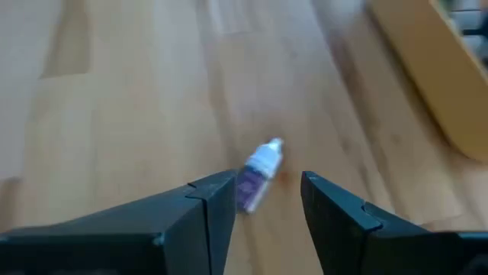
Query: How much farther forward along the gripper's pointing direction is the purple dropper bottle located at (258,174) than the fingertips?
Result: roughly 1.2 in
